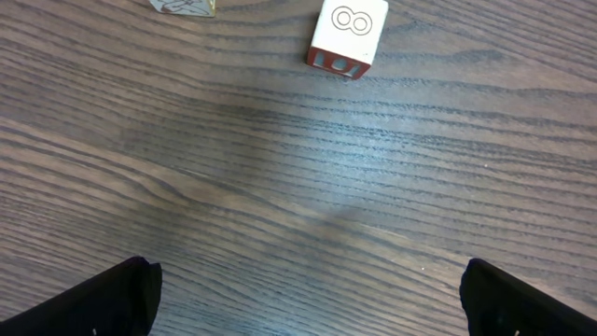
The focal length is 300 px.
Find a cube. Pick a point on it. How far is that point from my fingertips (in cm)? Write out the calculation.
Where the fingertips would meet: pixel (296, 276), depth: about 9.5 cm
Cube: pixel (351, 21), depth: about 14.1 cm
Forward = object depth - fingertip depth = 14.1 - 9.5 = 4.6 cm
Right of the fingertips: about 2.5 cm
Down from the fingertips: about -10.3 cm
Distance = sqrt(forward^2 + right^2 + down^2) = sqrt(4.6^2 + 2.5^2 + (-10.3)^2) = 11.6 cm
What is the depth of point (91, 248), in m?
0.167
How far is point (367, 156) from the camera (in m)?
0.174
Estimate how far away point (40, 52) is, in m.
0.162
